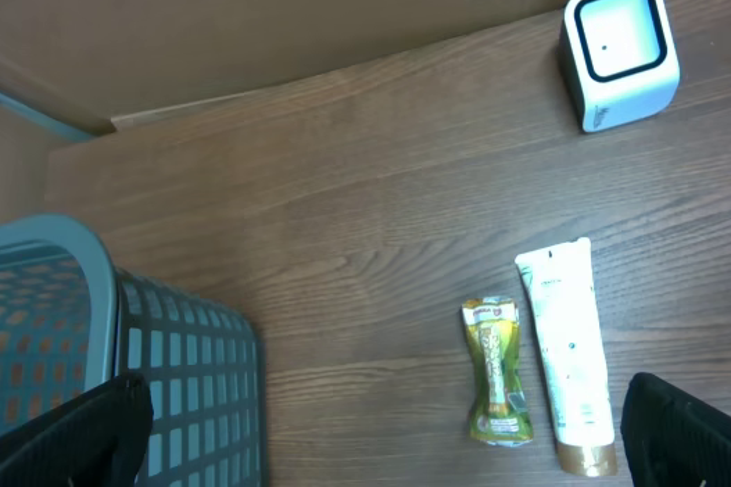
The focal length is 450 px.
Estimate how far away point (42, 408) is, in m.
0.486
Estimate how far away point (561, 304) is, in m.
0.427
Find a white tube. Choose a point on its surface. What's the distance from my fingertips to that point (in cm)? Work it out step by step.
Where the fingertips would meet: pixel (375, 397), depth ≈ 9.5 cm
White tube: pixel (554, 267), depth ≈ 44.6 cm
Ahead = object depth - fingertip depth = 44.6 - 9.5 = 35.1 cm
Right of the fingertips ≈ 17.4 cm
Down from the fingertips ≈ -0.5 cm
Distance = √(ahead² + right² + down²) = √(35.1² + 17.4² + (-0.5)²) = 39.2 cm
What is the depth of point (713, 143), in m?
0.461
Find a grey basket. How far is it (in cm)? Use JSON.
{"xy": [52, 321], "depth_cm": 48.9}
